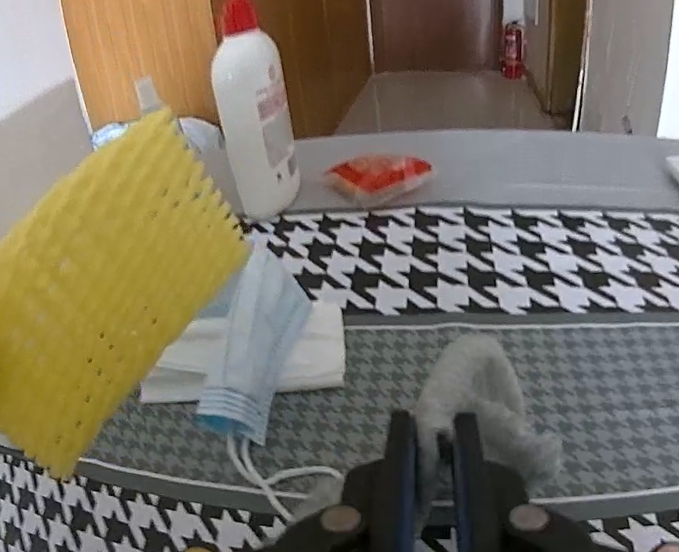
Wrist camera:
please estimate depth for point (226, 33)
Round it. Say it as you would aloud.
thirty-one centimetres

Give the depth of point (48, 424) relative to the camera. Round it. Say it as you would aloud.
thirteen centimetres

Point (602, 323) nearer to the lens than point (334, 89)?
yes

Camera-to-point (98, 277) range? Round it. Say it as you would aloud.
fourteen centimetres

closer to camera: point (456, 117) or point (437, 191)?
point (437, 191)

